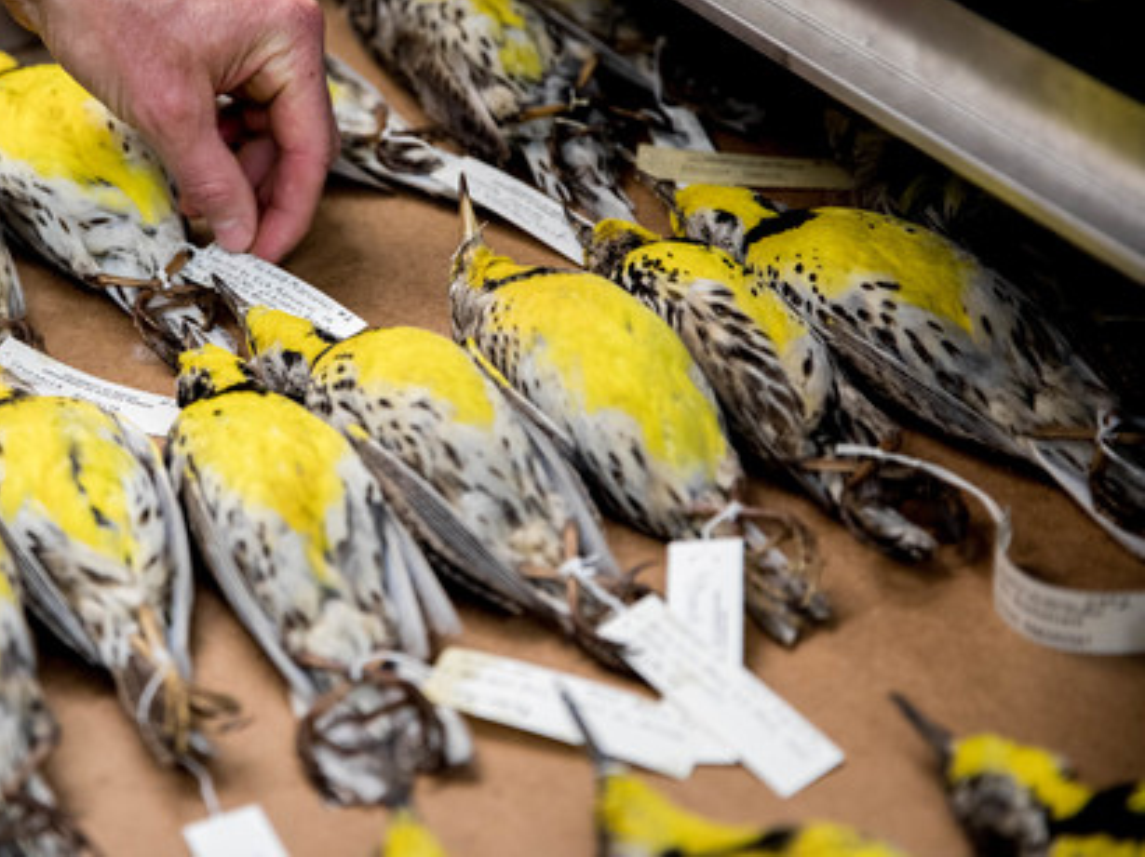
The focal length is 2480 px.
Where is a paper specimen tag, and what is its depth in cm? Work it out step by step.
Location: (551, 718)
Edges: (431, 671), (721, 755)
Apparent span = √((721 - 431)² + (755 - 671)²) = 302 px
True span ≈ 7.3 cm
Distance from the camera = focal length × true span / apparent span = 2480 × 7.3 / 302 = 59.9 cm
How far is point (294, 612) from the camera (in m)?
0.605
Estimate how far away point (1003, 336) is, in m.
0.670
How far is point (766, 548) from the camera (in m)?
0.626
